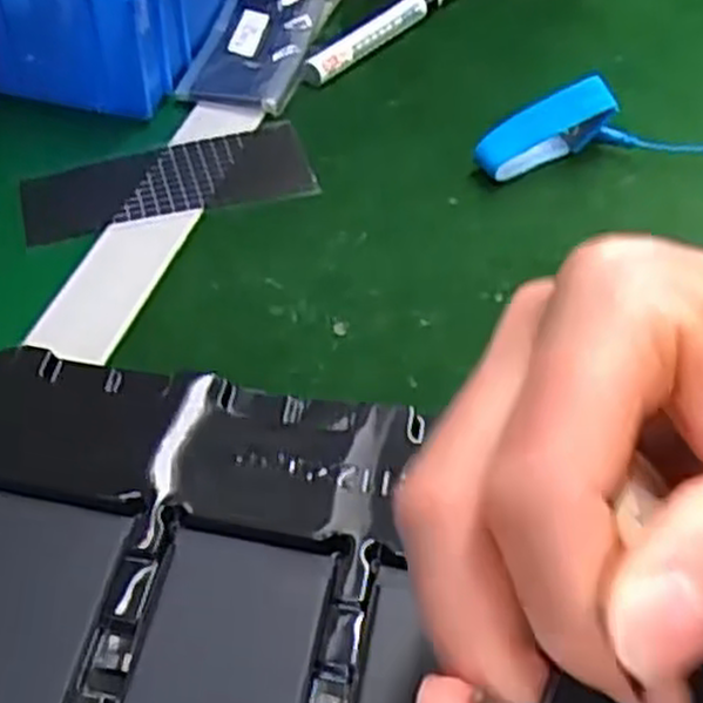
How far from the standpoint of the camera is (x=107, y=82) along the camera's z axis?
1.622 feet

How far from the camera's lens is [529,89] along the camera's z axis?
0.546m

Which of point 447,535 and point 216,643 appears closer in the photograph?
point 447,535

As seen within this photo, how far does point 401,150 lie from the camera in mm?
499

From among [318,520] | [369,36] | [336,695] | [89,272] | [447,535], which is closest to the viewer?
[447,535]

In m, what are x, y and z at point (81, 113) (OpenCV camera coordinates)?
(-0.151, -0.133, 0.511)

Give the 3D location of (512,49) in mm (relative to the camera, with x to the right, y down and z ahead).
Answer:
(94, -177, 557)

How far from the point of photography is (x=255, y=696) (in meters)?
0.245

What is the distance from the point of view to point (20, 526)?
272 millimetres

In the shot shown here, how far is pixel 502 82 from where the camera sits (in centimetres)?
54.1

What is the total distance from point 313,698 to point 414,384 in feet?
0.556

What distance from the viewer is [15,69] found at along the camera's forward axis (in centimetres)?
51.1

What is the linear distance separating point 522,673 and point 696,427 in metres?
0.053

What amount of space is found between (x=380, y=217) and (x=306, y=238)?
0.041 m

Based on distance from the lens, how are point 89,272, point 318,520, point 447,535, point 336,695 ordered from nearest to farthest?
point 447,535 → point 336,695 → point 318,520 → point 89,272

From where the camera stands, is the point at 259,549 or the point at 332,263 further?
the point at 332,263

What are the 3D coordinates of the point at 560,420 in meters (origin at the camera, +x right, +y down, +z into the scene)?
(0.033, 0.011, 0.149)

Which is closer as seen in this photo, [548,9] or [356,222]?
[356,222]

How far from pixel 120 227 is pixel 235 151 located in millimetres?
81

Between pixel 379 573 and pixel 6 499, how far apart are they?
0.382 ft

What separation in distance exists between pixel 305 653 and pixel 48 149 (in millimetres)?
344

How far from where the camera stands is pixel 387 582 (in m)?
0.264

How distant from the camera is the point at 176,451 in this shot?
0.928ft
